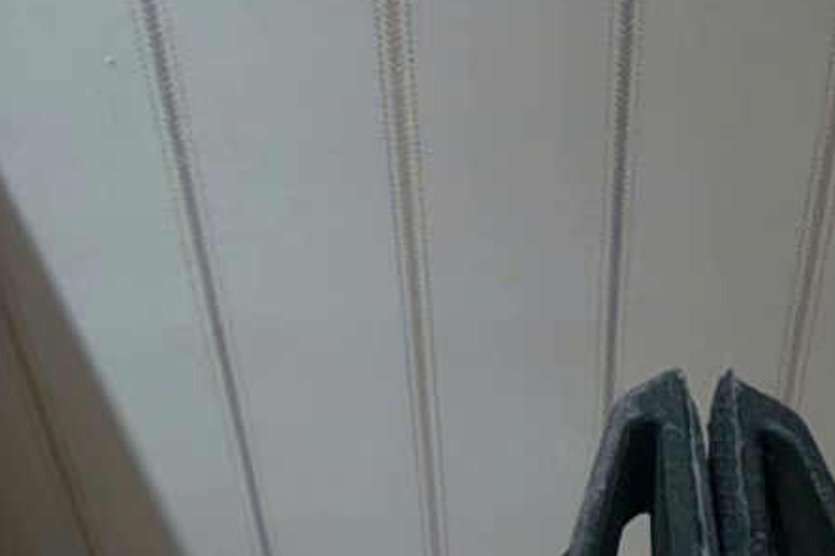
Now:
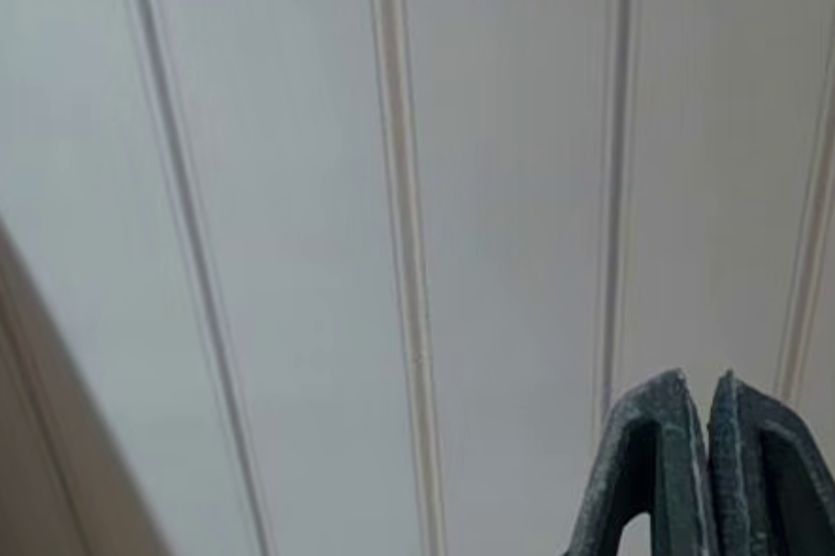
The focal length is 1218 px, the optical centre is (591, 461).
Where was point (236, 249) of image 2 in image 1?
[224, 166]
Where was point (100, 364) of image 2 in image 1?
[82, 292]
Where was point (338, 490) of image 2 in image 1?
[331, 432]
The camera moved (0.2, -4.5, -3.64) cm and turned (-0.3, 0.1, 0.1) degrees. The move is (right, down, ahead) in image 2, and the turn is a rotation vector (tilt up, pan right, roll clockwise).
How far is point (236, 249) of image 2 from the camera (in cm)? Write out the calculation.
Same point in image 1: (224, 166)
Lens distortion: small
Without the rotation = (224, 166) rotated by (0.3, -0.1, -0.1) degrees = (221, 160)
Shift in y = 160 - 249 = -89 px
Pixels from centre = 160 - 461 = -301 px
Depth = (focal length · move down - pixels from centre · move ahead) / shift = (1218 · (-4.5) - (-301) · (-3.64)) / (-89) = (-5481 - 1095.64) / (-89) = -6576.64 / (-89) = 73.9 cm
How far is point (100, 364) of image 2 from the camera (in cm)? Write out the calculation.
Same point in image 1: (82, 292)
Lens distortion: small
Without the rotation = (82, 292) rotated by (0.3, -0.1, -0.1) degrees = (79, 286)
Shift in y = 286 - 364 = -78 px
Pixels from centre = 286 - 461 = -175 px
Depth = (focal length · move down - pixels from centre · move ahead) / shift = (1218 · (-4.5) - (-175) · (-3.64)) / (-78) = (-5481 - 637) / (-78) = -6118 / (-78) = 78.4 cm
